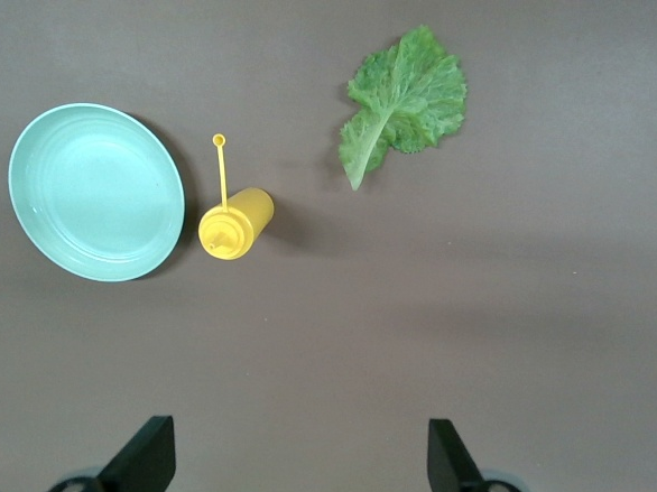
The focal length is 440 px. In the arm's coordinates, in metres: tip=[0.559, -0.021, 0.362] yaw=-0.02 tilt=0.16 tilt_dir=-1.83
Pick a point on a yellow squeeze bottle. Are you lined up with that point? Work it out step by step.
Yellow squeeze bottle: pixel (232, 224)
Going straight down, the gripper lands at: (332, 239)
Error right in the picture ≈ -0.079 m
Error up in the picture ≈ 0.043 m
Picture right, in the arm's axes = (cos(yaw), sin(yaw)) = (cos(-0.02), sin(-0.02)) = (1.000, -0.020)
Picture up, in the arm's axes = (-sin(yaw), cos(yaw)) = (0.020, 1.000)
Move = error right * picture right + error up * picture up = -0.079 * (1.000, -0.020) + 0.043 * (0.020, 1.000) = (-0.078, 0.045) m
Goal = tip + move = (0.559, -0.021) + (-0.078, 0.045) = (0.481, 0.024) m
Length of the move = sqrt((-0.078)^2 + 0.045^2) = 0.090 m
Lined up (within 0.02 m)? 0.090 >= 0.02, so no
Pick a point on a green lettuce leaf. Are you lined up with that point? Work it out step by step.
Green lettuce leaf: pixel (409, 89)
Going straight down, the gripper lands at: (332, 239)
Error right in the picture ≈ 0.082 m
Error up in the picture ≈ 0.163 m
Picture right, in the arm's axes = (cos(yaw), sin(yaw)) = (cos(-0.02), sin(-0.02)) = (1.000, -0.020)
Picture up, in the arm's axes = (-sin(yaw), cos(yaw)) = (0.020, 1.000)
Move = error right * picture right + error up * picture up = 0.082 * (1.000, -0.020) + 0.163 * (0.020, 1.000) = (0.085, 0.161) m
Goal = tip + move = (0.559, -0.021) + (0.085, 0.161) = (0.644, 0.140) m
Length of the move = sqrt(0.085^2 + 0.161^2) = 0.182 m
Lined up (within 0.02 m)? 0.182 >= 0.02, so no
